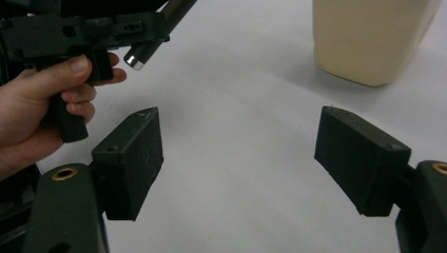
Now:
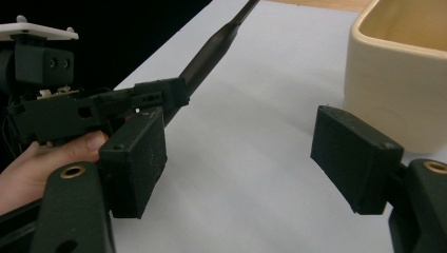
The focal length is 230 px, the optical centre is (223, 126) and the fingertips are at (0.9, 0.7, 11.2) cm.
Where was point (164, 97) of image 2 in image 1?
[144, 28]
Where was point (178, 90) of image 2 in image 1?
[158, 22]
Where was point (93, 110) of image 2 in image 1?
[77, 29]
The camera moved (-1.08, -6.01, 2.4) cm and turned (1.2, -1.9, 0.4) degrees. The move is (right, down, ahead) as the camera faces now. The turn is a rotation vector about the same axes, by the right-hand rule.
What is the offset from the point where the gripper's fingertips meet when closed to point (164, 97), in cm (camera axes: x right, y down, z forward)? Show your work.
Same point in image 1: (144, 28)
Lens distortion: small
Without the rotation = (144, 28) rotated by (-1.2, 1.9, -0.4) degrees = (152, 35)
Parallax in y = 35 − 97 = -62 px
Pixels from centre = 35 − 126 = -91 px
Depth = (focal length × move down − pixels from centre × move ahead) / parallax = (230 × (-6.01) − (-91) × 2.4) / (-62) = (-1382.3 − (-218.4)) / (-62) = -1163.9 / (-62) = 18.8 cm
Right of the camera = (x − centre x) × depth / focal length = (164 − 223) × 18.8 / 230 = -4.8 cm
Down from the camera = (y − centre y) × depth / focal length = (97 − 126) × 18.8 / 230 = -2.4 cm
From the fingertips = (right, down, depth) − fingertips = (-4.8, -2.4, 18.8) − (0.9, 0.7, 11.2) = (-5.7, -3.1, 7.6) cm
Between the fingers? no
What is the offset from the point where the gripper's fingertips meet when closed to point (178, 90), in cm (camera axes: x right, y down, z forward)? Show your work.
Same point in image 1: (158, 22)
Lens distortion: small
Without the rotation = (158, 22) rotated by (-1.2, 1.9, -0.4) degrees = (166, 29)
Parallax in y = 29 − 90 = -61 px
Pixels from centre = 29 − 126 = -97 px
Depth = (focal length × move down − pixels from centre × move ahead) / parallax = (230 × (-6.01) − (-97) × 2.4) / (-61) = (-1382.3 − (-232.8)) / (-61) = -1149.5 / (-61) = 18.8 cm
Right of the camera = (x − centre x) × depth / focal length = (178 − 223) × 18.8 / 230 = -3.7 cm
Down from the camera = (y − centre y) × depth / focal length = (90 − 126) × 18.8 / 230 = -2.9 cm
From the fingertips = (right, down, depth) − fingertips = (-3.7, -2.9, 18.8) − (0.9, 0.7, 11.2) = (-4.6, -3.6, 7.6) cm
Between the fingers? no
